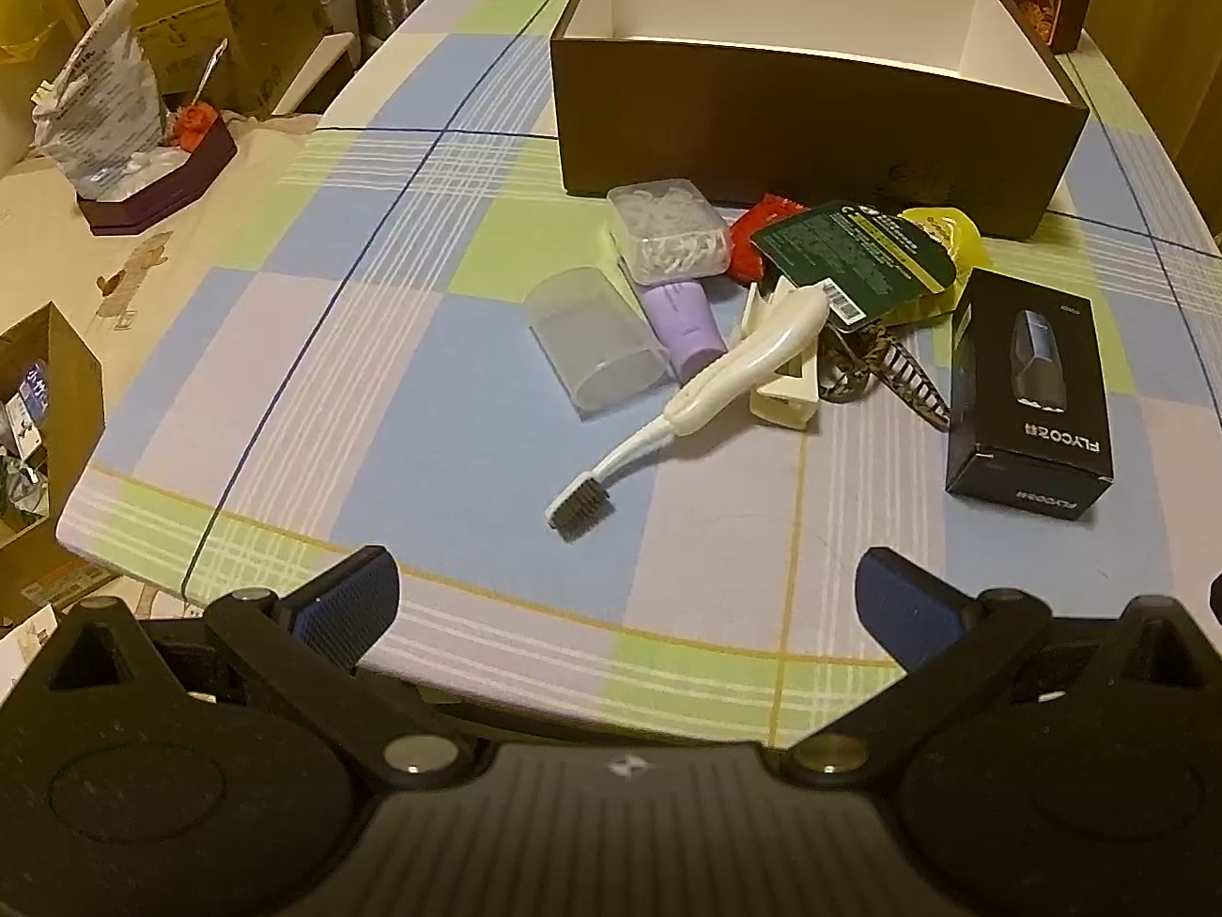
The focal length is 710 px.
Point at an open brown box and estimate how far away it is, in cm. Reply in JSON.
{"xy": [809, 133], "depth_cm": 40.7}
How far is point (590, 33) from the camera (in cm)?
48.8
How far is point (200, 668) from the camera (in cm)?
8.0
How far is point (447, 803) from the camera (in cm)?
5.3
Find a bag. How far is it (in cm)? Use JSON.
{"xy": [100, 93], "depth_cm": 84.3}
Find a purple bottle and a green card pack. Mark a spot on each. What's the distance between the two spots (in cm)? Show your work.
Purple bottle: at (688, 321), depth ≈ 36.4 cm
Green card pack: at (864, 258), depth ≈ 38.9 cm
Gap in the image plane ≈ 11.4 cm
Depth gap = 38.9 − 36.4 = 2.5 cm
Distance = √(gap in the image plane² + depth gap²) = √(11.4² + 2.5²) = 11.7 cm
